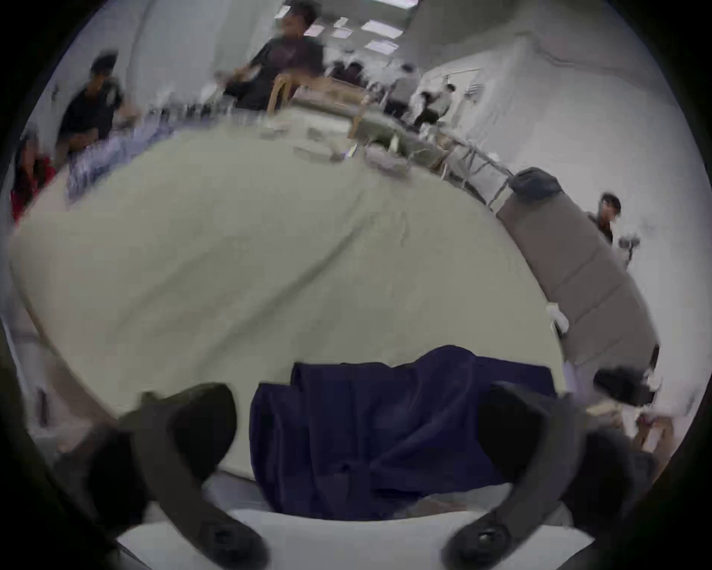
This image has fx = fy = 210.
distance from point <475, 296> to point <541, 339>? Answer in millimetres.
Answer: 348 millimeters
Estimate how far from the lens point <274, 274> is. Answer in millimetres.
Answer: 261 millimeters
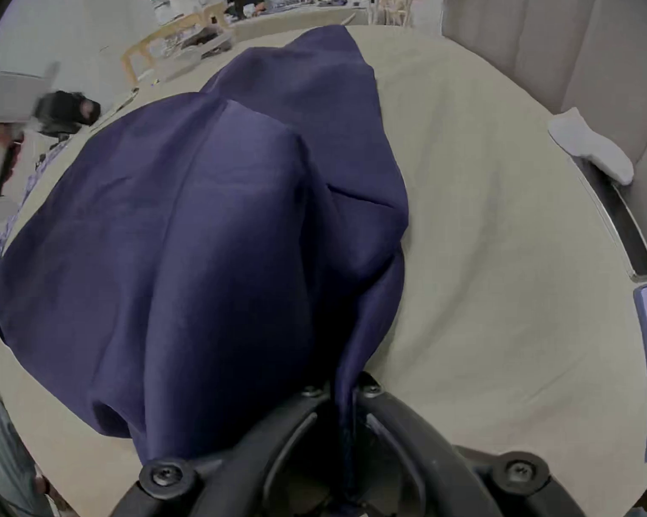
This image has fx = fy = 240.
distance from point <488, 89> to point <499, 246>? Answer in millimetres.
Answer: 281 millimeters
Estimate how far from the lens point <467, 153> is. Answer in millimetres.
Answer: 158 millimeters
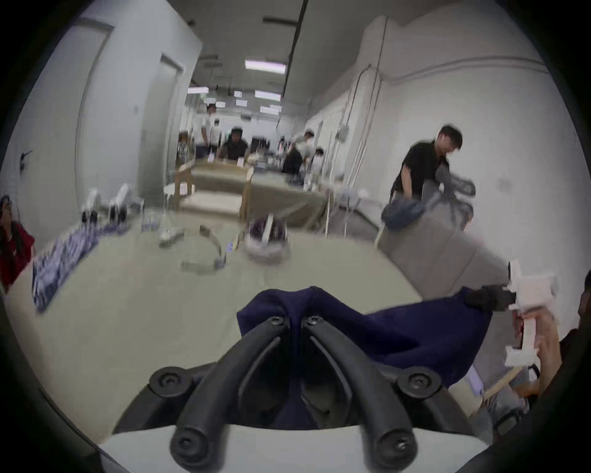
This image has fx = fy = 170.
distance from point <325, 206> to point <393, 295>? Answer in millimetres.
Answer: 1580 millimeters
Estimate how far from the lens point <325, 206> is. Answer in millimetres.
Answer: 2126 millimeters
